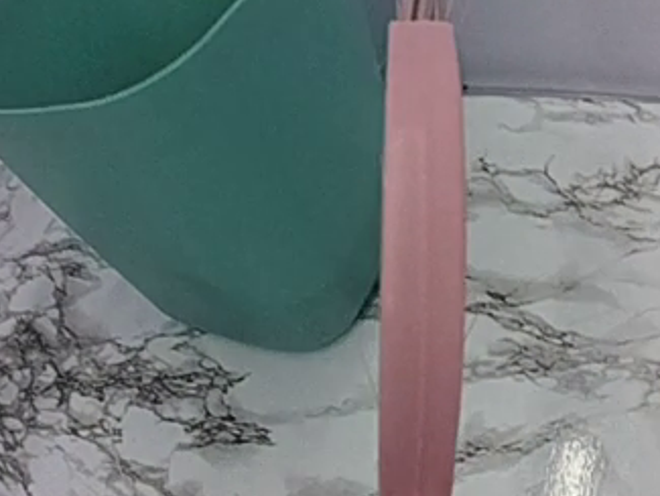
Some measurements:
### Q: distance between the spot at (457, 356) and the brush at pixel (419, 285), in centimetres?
0.9 centimetres

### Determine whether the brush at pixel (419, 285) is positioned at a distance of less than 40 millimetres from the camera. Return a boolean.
false

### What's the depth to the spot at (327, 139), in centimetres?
36.8 centimetres

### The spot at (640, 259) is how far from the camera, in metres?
0.442 metres

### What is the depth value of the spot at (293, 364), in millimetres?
482 millimetres

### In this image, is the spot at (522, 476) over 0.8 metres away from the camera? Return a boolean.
false

